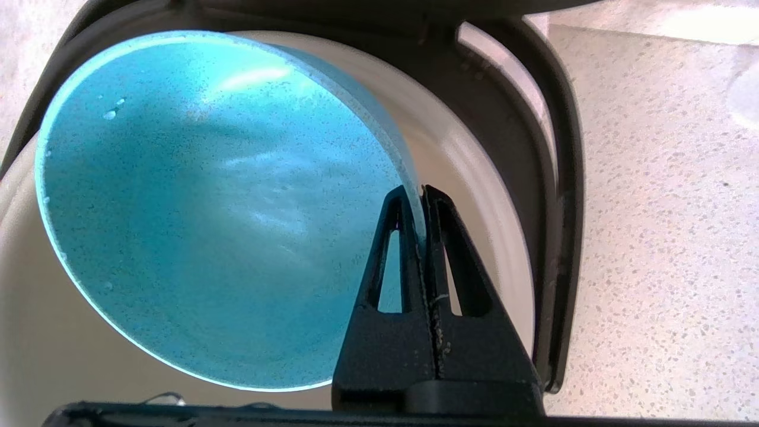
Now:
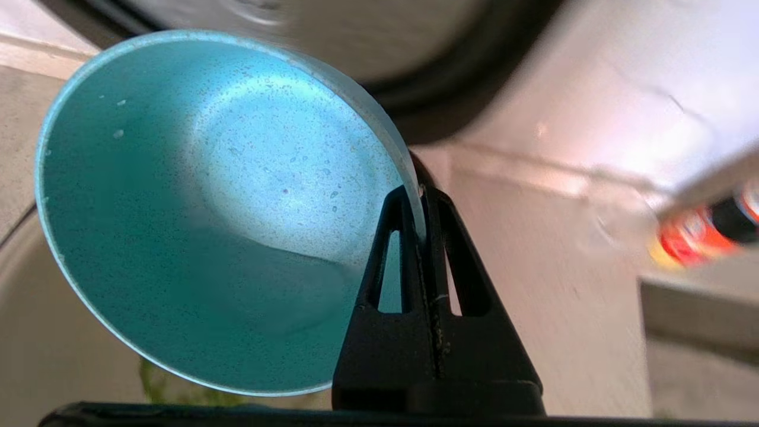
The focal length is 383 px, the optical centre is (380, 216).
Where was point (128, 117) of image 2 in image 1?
moved
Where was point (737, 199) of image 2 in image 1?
out of view
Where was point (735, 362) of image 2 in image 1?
out of view
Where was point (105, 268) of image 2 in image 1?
moved
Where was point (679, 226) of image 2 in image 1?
out of view
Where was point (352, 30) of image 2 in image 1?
out of view
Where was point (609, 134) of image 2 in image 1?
out of view
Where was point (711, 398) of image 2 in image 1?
out of view
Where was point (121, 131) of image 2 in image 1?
moved
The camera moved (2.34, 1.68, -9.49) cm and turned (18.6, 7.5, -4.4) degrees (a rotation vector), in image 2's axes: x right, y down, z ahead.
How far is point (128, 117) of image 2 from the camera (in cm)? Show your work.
Match in image 1: it moved, so can't triangulate
Depth by eye ≈ 11.8 cm
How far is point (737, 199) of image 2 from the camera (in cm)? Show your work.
Match in image 1: out of view, so can't triangulate
Depth by eye ≈ 42.2 cm
